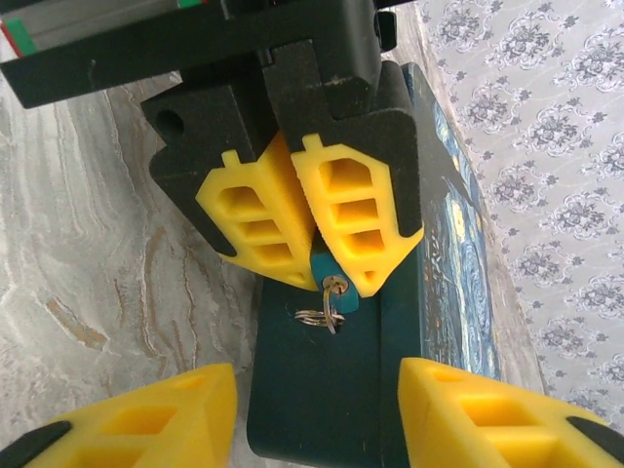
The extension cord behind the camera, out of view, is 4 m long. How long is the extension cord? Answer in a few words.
4 m long

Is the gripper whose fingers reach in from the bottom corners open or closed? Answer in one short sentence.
The gripper is open.

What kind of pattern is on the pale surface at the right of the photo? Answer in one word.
Floral

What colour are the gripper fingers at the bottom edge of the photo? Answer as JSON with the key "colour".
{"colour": "yellow"}

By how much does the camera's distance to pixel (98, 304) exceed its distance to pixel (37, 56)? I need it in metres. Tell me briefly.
I'd say 0.070 m.

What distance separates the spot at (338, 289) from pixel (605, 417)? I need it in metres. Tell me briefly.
Estimated: 0.657 m.

